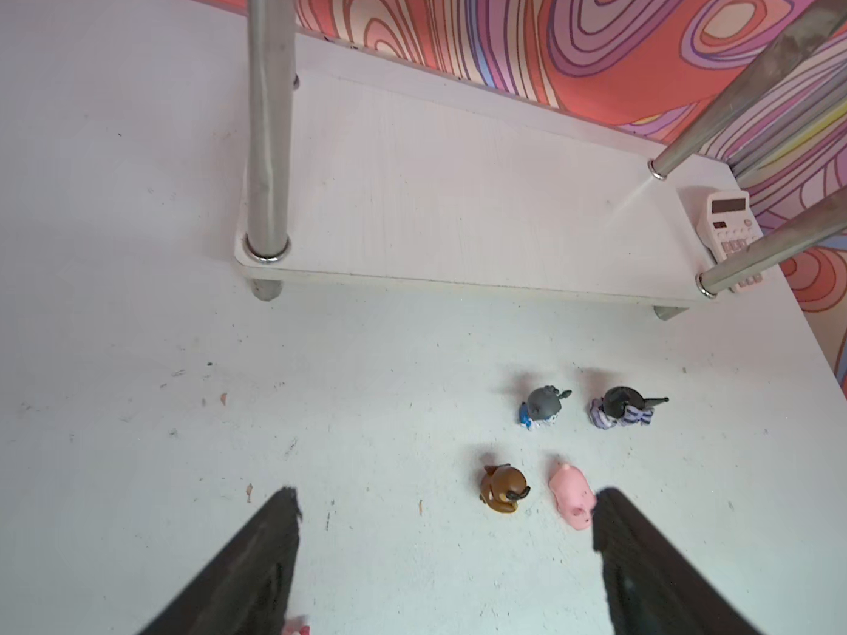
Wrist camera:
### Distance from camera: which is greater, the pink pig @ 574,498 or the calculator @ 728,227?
calculator

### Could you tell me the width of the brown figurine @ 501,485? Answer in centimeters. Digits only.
3.7

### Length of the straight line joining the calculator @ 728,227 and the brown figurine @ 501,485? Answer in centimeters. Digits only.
56.2

